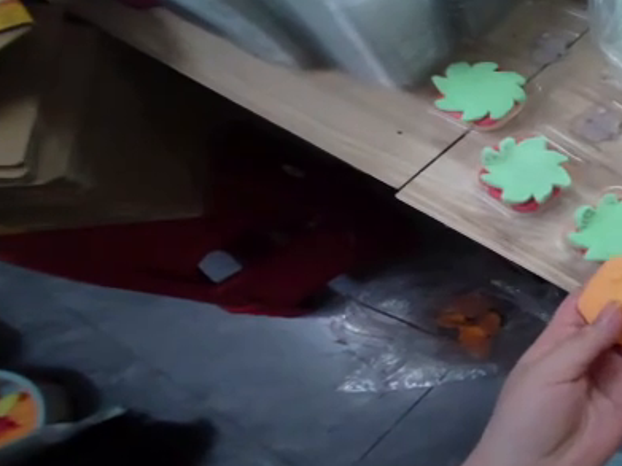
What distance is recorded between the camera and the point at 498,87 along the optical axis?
36.8 cm

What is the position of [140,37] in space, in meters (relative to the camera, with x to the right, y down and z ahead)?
(-0.132, -0.229, 0.569)

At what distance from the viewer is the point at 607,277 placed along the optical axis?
0.243 metres

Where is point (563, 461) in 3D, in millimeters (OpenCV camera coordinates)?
(105, 144, 217)

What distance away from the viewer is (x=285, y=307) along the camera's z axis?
1.201 meters

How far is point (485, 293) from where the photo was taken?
3.165ft

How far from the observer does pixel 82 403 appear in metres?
1.453

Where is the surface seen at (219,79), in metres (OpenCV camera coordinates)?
(-0.069, -0.174, 0.521)

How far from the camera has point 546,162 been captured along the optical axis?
335 millimetres

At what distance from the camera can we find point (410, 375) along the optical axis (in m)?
1.097

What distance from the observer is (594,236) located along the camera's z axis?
1.001 ft

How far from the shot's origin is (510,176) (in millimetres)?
343
